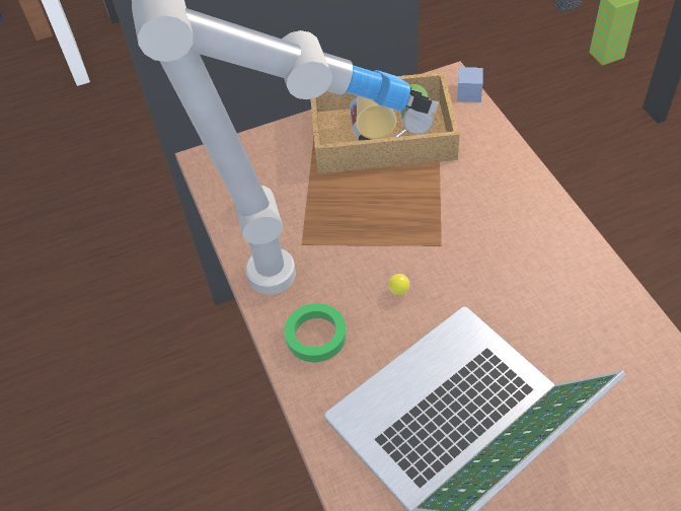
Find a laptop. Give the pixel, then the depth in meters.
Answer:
[458, 416], 1.347 meters

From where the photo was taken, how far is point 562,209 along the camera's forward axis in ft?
5.318

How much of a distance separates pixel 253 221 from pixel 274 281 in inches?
6.93

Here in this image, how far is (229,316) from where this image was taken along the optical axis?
262.8 centimetres

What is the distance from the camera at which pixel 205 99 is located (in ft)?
3.841

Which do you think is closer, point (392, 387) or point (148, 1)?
point (148, 1)

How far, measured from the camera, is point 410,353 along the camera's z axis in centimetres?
142.7

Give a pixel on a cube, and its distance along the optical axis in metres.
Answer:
(470,84), 1.792 metres

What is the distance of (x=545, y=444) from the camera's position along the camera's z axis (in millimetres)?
1117

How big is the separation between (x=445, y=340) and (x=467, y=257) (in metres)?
0.203

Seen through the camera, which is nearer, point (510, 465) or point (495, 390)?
point (510, 465)

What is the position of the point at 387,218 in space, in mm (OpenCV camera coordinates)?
(95, -75, 1635)

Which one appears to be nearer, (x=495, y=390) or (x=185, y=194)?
(x=495, y=390)

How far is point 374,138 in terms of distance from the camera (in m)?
1.704

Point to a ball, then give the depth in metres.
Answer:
(398, 284), 1.490 metres

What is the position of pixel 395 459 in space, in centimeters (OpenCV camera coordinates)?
(8.9, 33.1, 130.7)

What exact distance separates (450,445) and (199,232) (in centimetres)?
127.1

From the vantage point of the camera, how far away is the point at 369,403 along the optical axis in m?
1.373

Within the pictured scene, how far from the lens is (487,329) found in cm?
144.6

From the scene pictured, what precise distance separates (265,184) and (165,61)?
2.101ft
